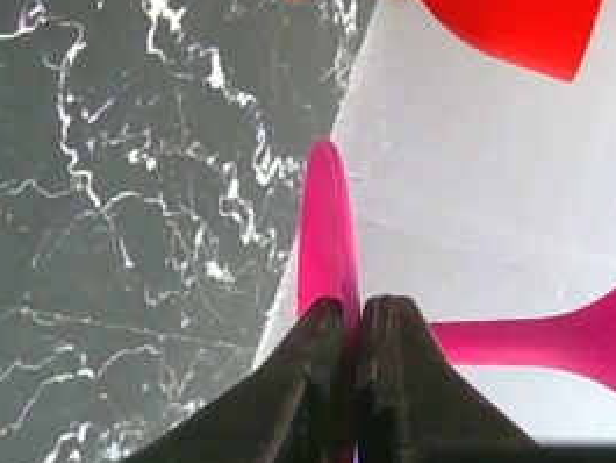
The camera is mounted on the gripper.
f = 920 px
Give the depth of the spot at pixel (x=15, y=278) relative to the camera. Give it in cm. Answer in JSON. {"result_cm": 30.6}
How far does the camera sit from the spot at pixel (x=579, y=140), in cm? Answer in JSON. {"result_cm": 79.6}
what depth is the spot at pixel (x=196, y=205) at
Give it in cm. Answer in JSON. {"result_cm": 47.7}
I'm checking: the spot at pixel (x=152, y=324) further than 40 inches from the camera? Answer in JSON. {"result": false}
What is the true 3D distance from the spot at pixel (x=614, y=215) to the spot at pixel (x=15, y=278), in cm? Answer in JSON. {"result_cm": 60.4}
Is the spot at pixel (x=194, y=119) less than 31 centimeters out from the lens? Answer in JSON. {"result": false}
